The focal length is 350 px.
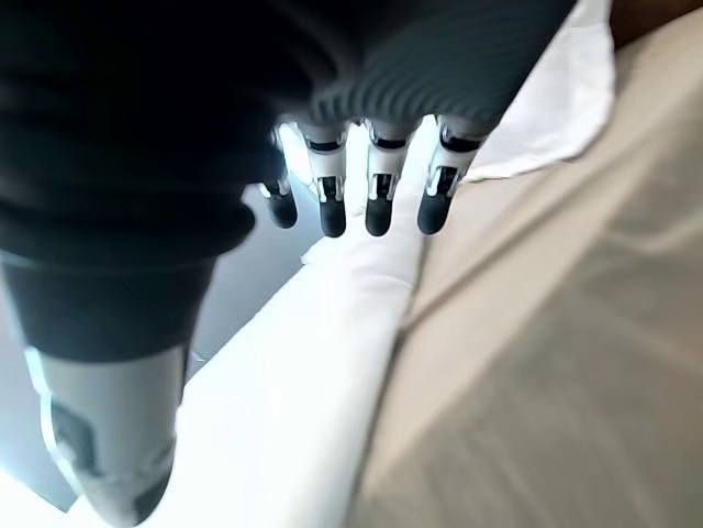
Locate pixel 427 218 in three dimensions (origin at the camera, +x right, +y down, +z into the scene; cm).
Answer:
(4.4, -2.9, 16.3)

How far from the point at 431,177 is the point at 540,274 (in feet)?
0.399

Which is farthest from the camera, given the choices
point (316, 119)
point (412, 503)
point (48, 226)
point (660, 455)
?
point (412, 503)

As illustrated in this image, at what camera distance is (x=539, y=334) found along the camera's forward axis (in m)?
0.185

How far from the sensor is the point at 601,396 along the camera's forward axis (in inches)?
5.89

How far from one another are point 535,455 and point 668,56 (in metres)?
0.375

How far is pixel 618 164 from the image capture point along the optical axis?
24.2cm

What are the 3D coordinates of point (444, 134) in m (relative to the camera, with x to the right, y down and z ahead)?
(0.037, -0.050, 0.119)

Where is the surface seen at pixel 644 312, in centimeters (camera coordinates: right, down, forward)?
(14.5, 1.5, 16.2)

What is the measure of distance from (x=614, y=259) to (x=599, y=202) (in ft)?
0.190

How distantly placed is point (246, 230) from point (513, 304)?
0.199 meters

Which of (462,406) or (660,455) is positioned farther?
(462,406)

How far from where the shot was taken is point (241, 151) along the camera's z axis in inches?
2.22

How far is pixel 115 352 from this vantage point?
0.060 metres

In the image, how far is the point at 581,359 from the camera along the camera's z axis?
164 mm

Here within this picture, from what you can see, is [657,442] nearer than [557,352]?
Yes

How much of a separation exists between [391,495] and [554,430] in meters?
0.083

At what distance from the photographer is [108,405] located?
0.210 ft

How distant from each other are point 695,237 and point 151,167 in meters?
0.239

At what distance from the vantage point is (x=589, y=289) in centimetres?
18.6

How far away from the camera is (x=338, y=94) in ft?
0.245

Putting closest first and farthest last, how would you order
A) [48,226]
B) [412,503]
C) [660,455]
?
[48,226]
[660,455]
[412,503]

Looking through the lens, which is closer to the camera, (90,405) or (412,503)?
(90,405)
